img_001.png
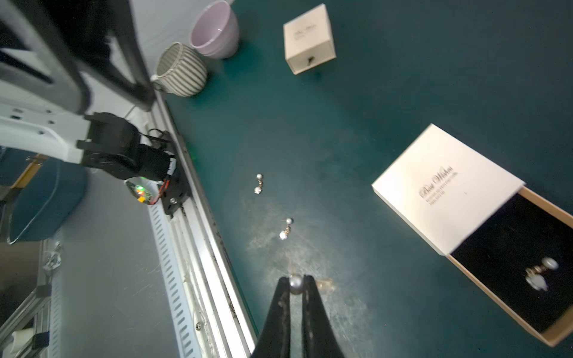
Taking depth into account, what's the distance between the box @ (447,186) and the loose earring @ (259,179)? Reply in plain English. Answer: It's about 9.9 in.
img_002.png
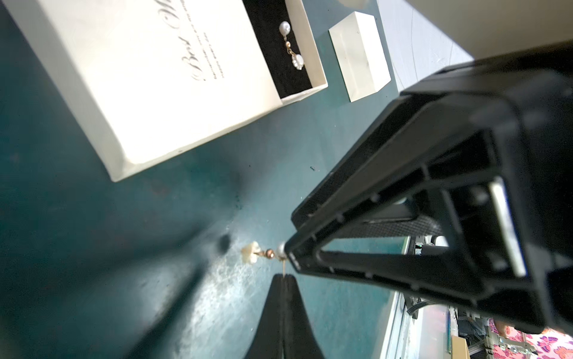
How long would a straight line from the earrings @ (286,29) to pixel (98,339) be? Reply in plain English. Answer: 7.1 in or so.
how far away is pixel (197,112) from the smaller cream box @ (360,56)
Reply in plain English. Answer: 9.6 in
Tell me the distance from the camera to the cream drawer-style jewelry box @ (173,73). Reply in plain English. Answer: Maybe 2.7 in.
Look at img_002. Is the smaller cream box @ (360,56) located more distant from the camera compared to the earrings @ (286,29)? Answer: Yes
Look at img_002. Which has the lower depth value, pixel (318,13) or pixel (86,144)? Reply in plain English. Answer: Pixel (86,144) is closer.
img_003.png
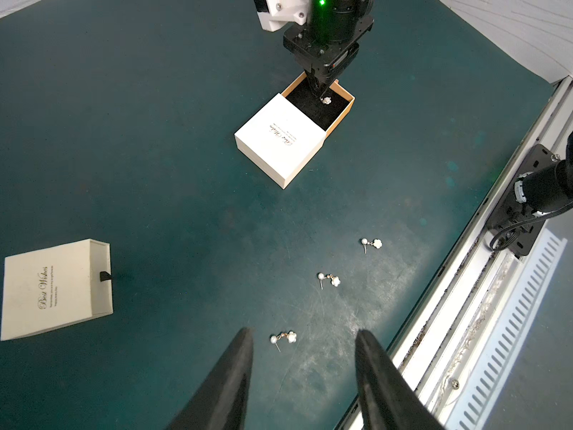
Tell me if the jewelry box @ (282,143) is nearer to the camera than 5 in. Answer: No
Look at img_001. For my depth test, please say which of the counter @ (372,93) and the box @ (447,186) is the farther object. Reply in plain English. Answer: the counter
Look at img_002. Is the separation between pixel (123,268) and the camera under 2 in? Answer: No
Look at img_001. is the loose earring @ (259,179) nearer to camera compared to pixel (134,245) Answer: Yes
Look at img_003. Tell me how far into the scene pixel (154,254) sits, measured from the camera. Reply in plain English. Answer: Estimated at 12.5 in.
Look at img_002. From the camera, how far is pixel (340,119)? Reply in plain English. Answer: Roughly 9.5 in.
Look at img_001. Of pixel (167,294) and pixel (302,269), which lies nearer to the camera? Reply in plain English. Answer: Should be pixel (302,269).
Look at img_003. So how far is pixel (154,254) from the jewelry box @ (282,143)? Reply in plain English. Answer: About 8.3 in.
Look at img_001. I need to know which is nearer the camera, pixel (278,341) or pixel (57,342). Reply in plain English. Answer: Pixel (278,341) is closer.
